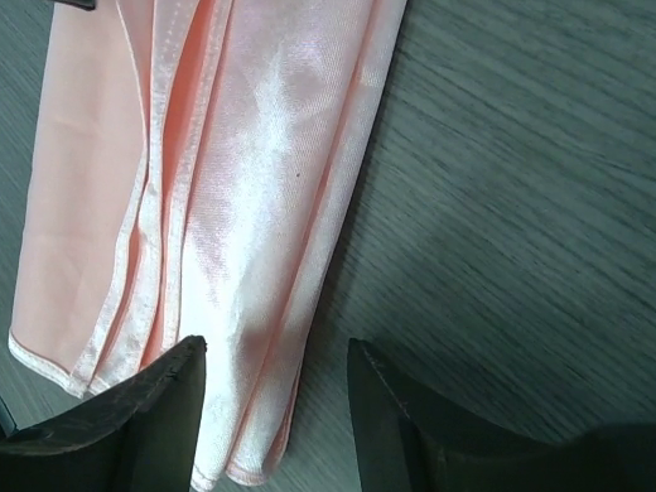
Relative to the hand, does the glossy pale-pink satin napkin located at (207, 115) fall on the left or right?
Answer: left
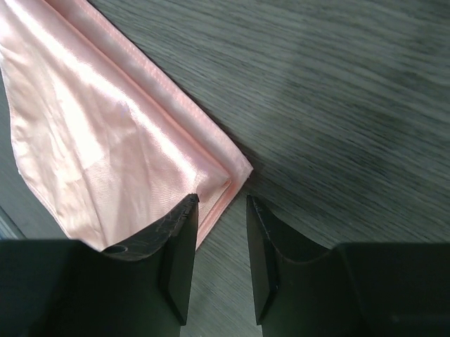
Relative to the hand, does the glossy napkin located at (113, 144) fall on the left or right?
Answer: left
